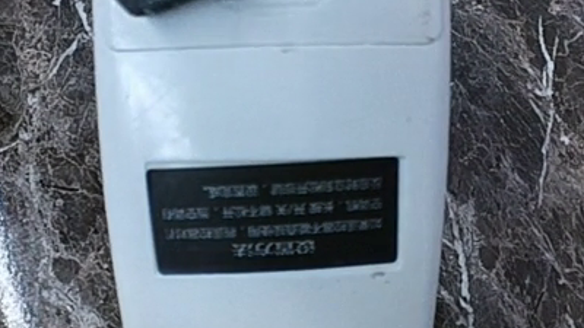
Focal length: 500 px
Determine the length of the dark label at (292, 215). (in millimeters) Tell me briefly.
close to 35 mm

Checking: how far is the dark label at (292, 215) from my camera right now? (in millimeters) Tell me briefly.
Maybe 69 mm.

